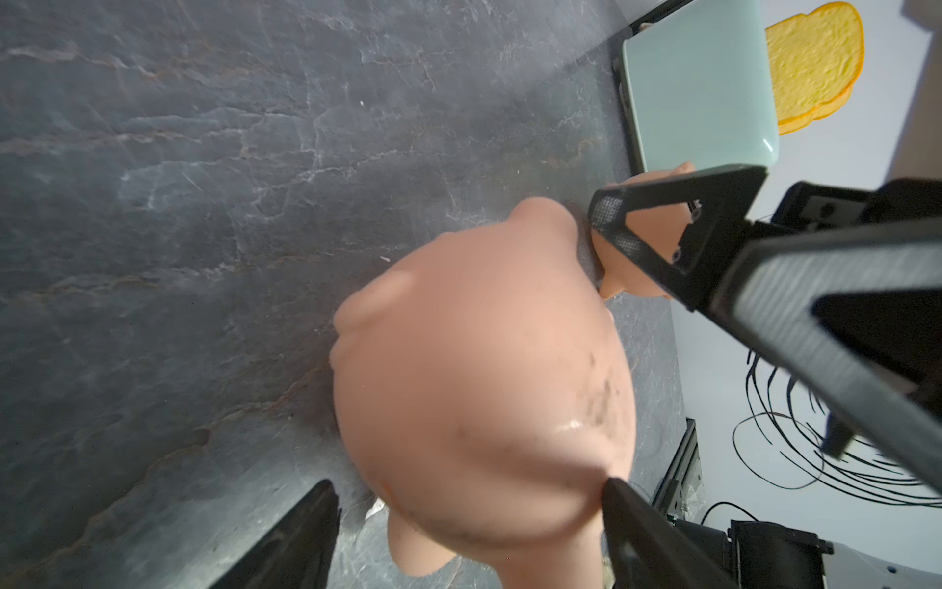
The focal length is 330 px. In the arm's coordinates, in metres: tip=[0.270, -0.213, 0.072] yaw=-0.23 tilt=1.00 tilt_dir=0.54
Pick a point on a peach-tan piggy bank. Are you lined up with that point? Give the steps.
Peach-tan piggy bank: at (485, 395)
Going straight down, the gripper lands at: (468, 484)
Error right in the picture ≈ -0.013 m (measured parallel to the ground, though from here the point appears right of the landing spot)
Error up in the picture ≈ 0.025 m
Picture right, in the arm's axes = (cos(yaw), sin(yaw)) = (cos(-0.23), sin(-0.23)) = (0.974, -0.228)
Picture up, in the arm's axes = (-sin(yaw), cos(yaw)) = (0.228, 0.974)
Move = error right · picture right + error up · picture up = -0.013 · (0.974, -0.228) + 0.025 · (0.228, 0.974) = (-0.007, 0.027) m
Goal = tip + move = (0.270, -0.213) + (-0.007, 0.027) = (0.263, -0.186) m
Length of the move = √((-0.007)² + 0.027²) = 0.028 m
Lined up (within 0.02 m)? 0.028 ≥ 0.02, so no
